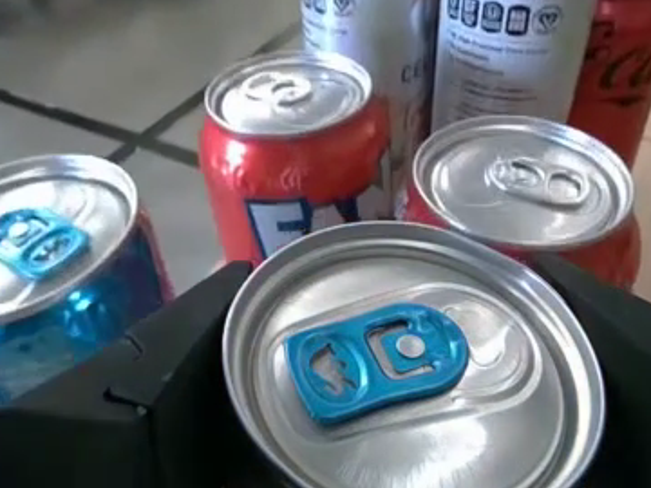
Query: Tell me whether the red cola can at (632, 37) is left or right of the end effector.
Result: right
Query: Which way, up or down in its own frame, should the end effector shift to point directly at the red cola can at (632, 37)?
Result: up
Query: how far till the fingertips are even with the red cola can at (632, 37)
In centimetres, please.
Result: 16.3
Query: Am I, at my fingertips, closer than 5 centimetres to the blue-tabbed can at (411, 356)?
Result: Yes
